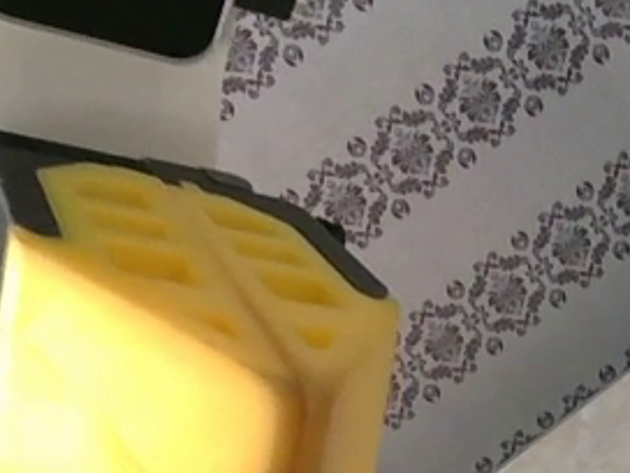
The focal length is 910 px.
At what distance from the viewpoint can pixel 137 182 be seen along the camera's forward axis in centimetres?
13.3

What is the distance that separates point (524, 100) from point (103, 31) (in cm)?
57.6

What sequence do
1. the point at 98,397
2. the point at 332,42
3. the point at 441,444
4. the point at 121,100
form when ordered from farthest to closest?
the point at 441,444
the point at 332,42
the point at 121,100
the point at 98,397

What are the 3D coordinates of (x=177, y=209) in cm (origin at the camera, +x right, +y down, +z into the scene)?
(-1.9, -0.4, 12.7)

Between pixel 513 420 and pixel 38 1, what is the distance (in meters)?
0.641

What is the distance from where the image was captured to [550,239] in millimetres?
715

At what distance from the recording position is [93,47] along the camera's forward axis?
153 millimetres

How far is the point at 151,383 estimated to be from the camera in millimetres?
87

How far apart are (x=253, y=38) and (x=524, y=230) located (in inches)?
9.70

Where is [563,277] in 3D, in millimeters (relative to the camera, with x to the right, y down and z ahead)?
(187, 33, 722)

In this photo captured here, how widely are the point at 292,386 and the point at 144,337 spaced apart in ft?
0.051

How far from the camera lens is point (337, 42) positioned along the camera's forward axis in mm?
658

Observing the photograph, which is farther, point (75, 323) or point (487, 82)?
point (487, 82)

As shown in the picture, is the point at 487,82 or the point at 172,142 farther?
the point at 487,82

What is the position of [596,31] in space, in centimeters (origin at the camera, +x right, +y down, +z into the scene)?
(19.7, -14.3, 70.0)

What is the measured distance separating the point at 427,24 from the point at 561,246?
0.195 m

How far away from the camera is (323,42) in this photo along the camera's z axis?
2.152 ft

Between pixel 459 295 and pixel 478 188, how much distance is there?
0.261 ft

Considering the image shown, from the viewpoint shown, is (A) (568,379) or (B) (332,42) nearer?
(B) (332,42)

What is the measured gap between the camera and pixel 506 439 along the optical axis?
73.0 cm

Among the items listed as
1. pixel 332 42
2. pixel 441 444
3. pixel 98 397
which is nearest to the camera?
pixel 98 397

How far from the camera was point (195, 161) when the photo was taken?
164 millimetres

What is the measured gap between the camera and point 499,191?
70.1 centimetres
